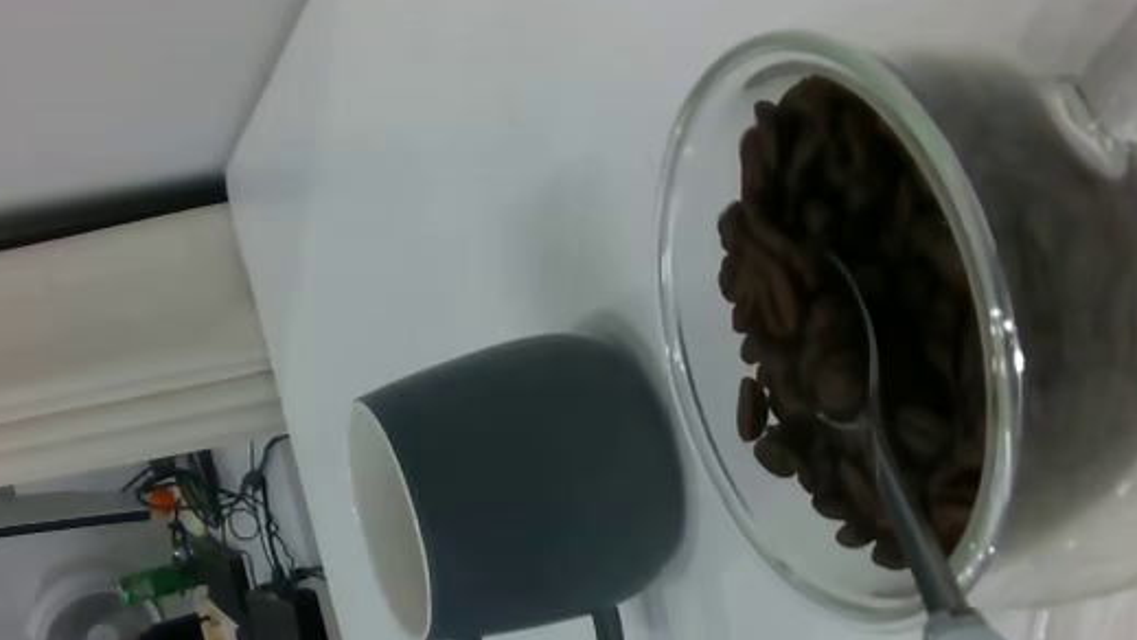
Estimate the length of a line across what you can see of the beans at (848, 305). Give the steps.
Real size ≈ 7.6 cm
Opposite edges: (817, 78), (884, 567)
Size in the image = √((884 - 817)² + (567 - 78)²) = 494 px
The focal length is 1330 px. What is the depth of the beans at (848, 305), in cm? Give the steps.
Distance = focal length × real size / size in the image = 1330 × 7.6 / 494 = 20.5 cm
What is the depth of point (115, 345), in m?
0.936
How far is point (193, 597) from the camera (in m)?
2.602
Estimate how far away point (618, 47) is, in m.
0.386
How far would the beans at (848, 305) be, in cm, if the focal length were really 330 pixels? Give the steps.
Distance = focal length × real size / size in the image = 330 × 7.6 / 494 = 5.1 cm
